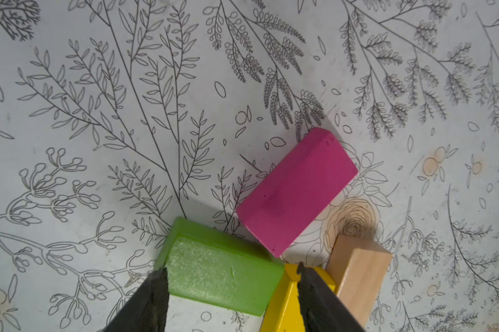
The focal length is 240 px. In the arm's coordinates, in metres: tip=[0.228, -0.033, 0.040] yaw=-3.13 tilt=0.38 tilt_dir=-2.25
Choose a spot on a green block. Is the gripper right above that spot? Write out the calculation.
Green block: at (216, 275)
Where the gripper would land: (218, 250)
Gap right in the picture ≈ -0.001 m
Gap up in the picture ≈ -0.013 m
Picture right, in the arm's axes = (cos(yaw), sin(yaw)) = (cos(-3.13), sin(-3.13)) = (-1.000, -0.012)
Picture up, in the arm's axes = (-sin(yaw), cos(yaw)) = (0.012, -1.000)
Move = gap right · picture right + gap up · picture up = -0.001 · (-1.000, -0.012) + (-0.013) · (0.012, -1.000) = (0.001, 0.013) m
Target = tip + move = (0.228, -0.033) + (0.001, 0.013) = (0.229, -0.020) m
Length of the move = √(0.001² + 0.013²) = 0.013 m
Lined up (within 0.02 m)? 0.013 < 0.02, so yes
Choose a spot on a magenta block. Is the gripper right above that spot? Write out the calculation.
Magenta block: at (296, 191)
Where the gripper would land: (218, 250)
Gap right in the picture ≈ 0.039 m
Gap up in the picture ≈ 0.025 m
Picture right, in the arm's axes = (cos(yaw), sin(yaw)) = (cos(-3.13), sin(-3.13)) = (-1.000, -0.012)
Picture up, in the arm's axes = (-sin(yaw), cos(yaw)) = (0.012, -1.000)
Move = gap right · picture right + gap up · picture up = 0.039 · (-1.000, -0.012) + 0.025 · (0.012, -1.000) = (-0.039, -0.025) m
Target = tip + move = (0.228, -0.033) + (-0.039, -0.025) = (0.189, -0.058) m
Length of the move = √((-0.039)² + (-0.025)²) = 0.046 m
Lined up (within 0.02 m)? 0.046 ≥ 0.02, so no
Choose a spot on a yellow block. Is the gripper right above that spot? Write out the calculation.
Yellow block: at (280, 316)
Where the gripper would land: (218, 250)
Gap right in the picture ≈ 0.035 m
Gap up in the picture ≈ -0.045 m
Picture right, in the arm's axes = (cos(yaw), sin(yaw)) = (cos(-3.13), sin(-3.13)) = (-1.000, -0.012)
Picture up, in the arm's axes = (-sin(yaw), cos(yaw)) = (0.012, -1.000)
Move = gap right · picture right + gap up · picture up = 0.035 · (-1.000, -0.012) + (-0.045) · (0.012, -1.000) = (-0.036, 0.045) m
Target = tip + move = (0.228, -0.033) + (-0.036, 0.045) = (0.192, 0.012) m
Length of the move = √((-0.036)² + 0.045²) = 0.058 m
Lined up (within 0.02 m)? 0.058 ≥ 0.02, so no
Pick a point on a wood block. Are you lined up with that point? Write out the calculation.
Wood block: at (359, 272)
Where the gripper would land: (218, 250)
Gap right in the picture ≈ 0.084 m
Gap up in the picture ≈ -0.027 m
Picture right, in the arm's axes = (cos(yaw), sin(yaw)) = (cos(-3.13), sin(-3.13)) = (-1.000, -0.012)
Picture up, in the arm's axes = (-sin(yaw), cos(yaw)) = (0.012, -1.000)
Move = gap right · picture right + gap up · picture up = 0.084 · (-1.000, -0.012) + (-0.027) · (0.012, -1.000) = (-0.084, 0.026) m
Target = tip + move = (0.228, -0.033) + (-0.084, 0.026) = (0.144, -0.007) m
Length of the move = √((-0.084)² + 0.026²) = 0.088 m
Lined up (within 0.02 m)? 0.088 ≥ 0.02, so no
